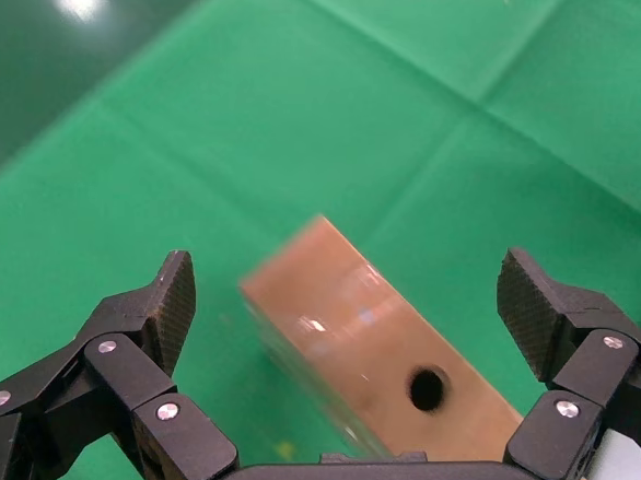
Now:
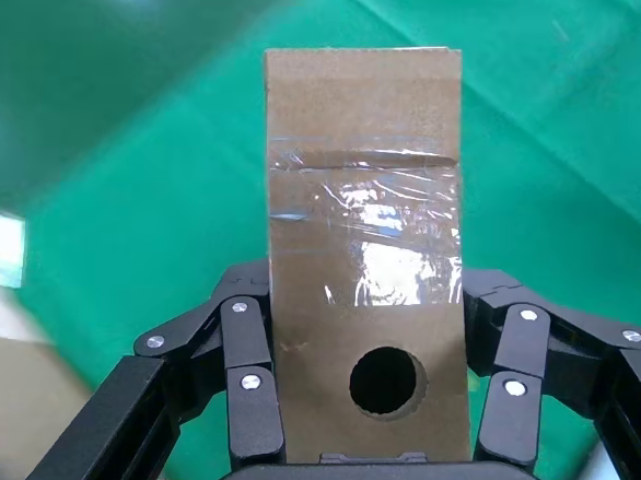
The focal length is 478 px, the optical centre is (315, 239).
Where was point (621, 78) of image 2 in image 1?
[577, 42]
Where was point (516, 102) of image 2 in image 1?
[467, 76]
